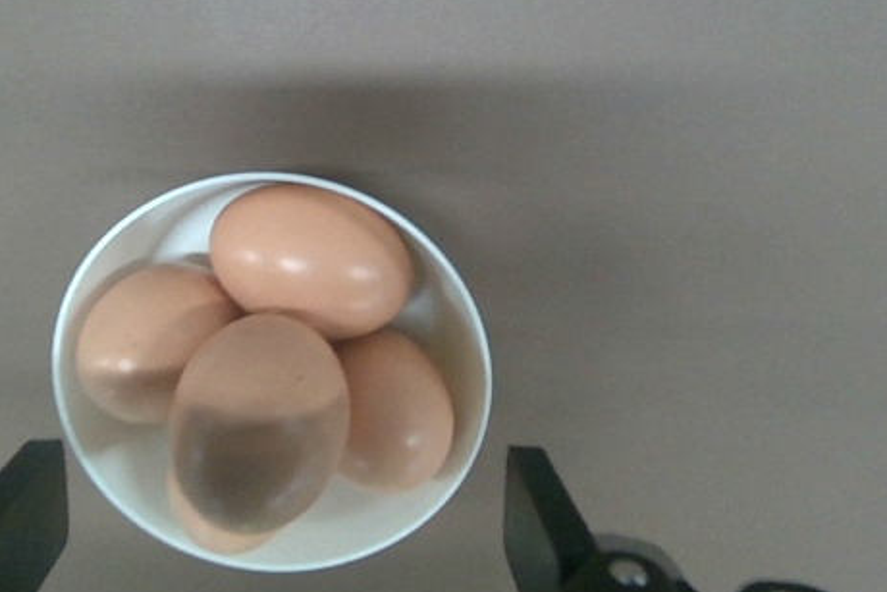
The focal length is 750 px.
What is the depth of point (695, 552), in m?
0.26
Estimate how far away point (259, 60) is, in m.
0.23
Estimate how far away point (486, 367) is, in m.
0.20
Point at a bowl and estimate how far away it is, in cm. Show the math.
Position in the image: (351, 521)
Opposite edges: (53, 372), (490, 372)
Span in pixels = 490 - 53 = 437 px
Physical span ≈ 11.9 cm
Depth = focal length * physical span / span in pixels = 750 * 11.9 / 437 = 20.4 cm
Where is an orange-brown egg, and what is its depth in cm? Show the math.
Position in the image: (309, 255)
Opposite edges: (215, 225), (410, 292)
Span in pixels = sqrt((410 - 215)^2 + (292 - 225)^2) = 206 px
Physical span ≈ 5.7 cm
Depth = focal length * physical span / span in pixels = 750 * 5.7 / 206 = 20.8 cm
